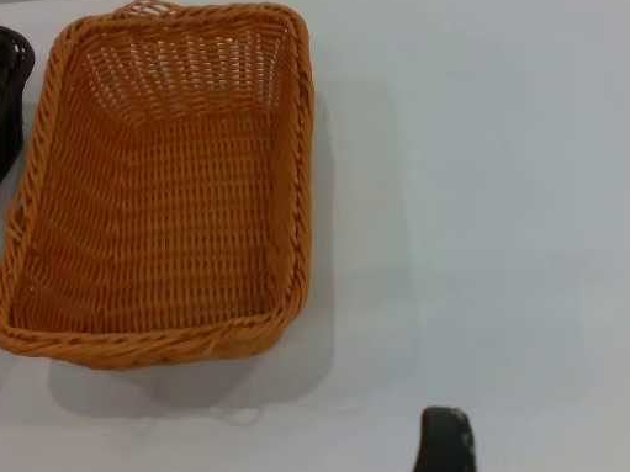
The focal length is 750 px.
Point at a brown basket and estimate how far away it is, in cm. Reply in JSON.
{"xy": [158, 218], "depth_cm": 59.9}
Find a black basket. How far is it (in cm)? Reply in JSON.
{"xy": [1, 51], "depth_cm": 62.2}
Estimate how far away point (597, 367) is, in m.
0.51
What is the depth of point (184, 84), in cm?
64.9
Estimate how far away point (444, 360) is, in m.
0.52
